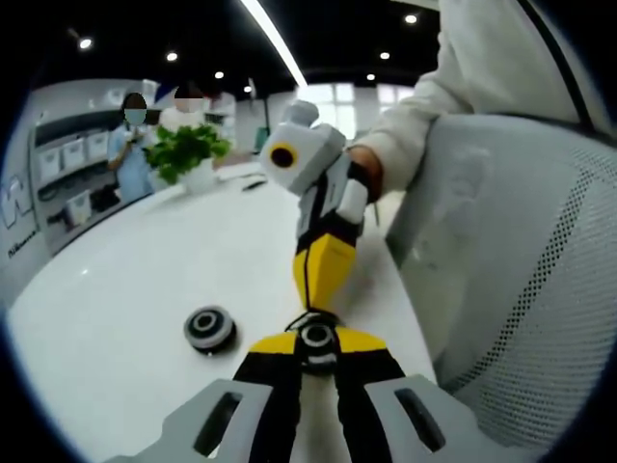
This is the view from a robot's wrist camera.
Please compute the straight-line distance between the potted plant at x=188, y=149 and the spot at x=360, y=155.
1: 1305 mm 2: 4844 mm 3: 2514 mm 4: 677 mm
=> 4
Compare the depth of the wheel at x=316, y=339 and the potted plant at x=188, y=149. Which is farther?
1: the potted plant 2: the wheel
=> 1
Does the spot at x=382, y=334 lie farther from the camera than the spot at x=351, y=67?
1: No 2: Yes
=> 1
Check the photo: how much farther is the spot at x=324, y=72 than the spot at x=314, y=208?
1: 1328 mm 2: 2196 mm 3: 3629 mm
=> 3
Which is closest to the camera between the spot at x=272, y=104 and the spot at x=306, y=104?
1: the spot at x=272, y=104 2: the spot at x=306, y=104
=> 2
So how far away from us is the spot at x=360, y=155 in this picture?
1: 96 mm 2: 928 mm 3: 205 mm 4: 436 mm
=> 3
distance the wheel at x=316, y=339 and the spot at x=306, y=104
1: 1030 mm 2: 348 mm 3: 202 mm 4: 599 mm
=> 3
